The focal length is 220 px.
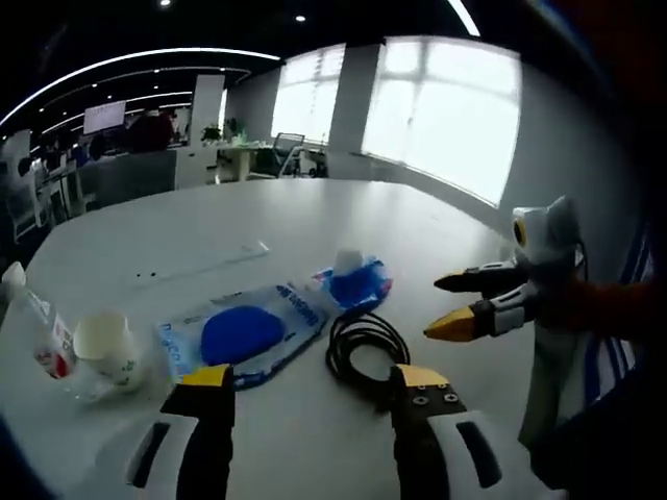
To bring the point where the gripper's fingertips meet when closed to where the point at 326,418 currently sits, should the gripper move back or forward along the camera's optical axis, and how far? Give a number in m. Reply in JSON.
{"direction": "forward", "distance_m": 0.069}

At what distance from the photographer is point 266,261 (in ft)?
1.349

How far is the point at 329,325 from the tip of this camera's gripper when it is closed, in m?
0.184

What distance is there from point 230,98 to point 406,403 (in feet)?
21.220

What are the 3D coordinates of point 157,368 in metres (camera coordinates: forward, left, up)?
(0.189, 0.200, -0.124)

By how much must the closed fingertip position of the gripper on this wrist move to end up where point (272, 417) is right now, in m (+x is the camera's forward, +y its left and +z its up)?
(0.060, 0.051, -0.106)

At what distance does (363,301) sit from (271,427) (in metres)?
0.226

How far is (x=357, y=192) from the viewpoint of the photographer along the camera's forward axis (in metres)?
0.971

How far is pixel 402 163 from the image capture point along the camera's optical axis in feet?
7.223

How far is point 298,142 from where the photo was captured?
2.737 metres

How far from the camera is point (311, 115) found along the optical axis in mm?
2978

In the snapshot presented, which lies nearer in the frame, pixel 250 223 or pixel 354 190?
pixel 250 223

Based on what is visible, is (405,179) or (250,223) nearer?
(250,223)

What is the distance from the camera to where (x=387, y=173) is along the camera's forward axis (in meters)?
2.314

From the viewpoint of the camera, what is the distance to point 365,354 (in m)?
0.271

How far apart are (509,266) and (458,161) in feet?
6.965

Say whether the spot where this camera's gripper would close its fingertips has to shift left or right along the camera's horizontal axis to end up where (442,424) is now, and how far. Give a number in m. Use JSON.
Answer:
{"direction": "right", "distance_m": 0.043}

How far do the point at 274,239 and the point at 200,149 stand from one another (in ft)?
9.293

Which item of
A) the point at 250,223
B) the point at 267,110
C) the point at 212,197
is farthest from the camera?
the point at 267,110

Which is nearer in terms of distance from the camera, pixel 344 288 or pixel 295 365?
pixel 295 365

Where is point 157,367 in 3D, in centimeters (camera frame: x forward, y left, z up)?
(19.0, 20.1, -12.3)

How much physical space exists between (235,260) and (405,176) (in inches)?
89.43

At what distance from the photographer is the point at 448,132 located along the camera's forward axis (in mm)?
1657

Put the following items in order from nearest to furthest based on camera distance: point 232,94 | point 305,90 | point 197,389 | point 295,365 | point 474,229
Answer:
point 197,389
point 295,365
point 474,229
point 305,90
point 232,94

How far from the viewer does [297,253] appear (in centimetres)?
45.3

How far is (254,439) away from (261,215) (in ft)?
1.786

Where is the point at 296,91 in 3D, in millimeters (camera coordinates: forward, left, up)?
(2994, 486, 3060)
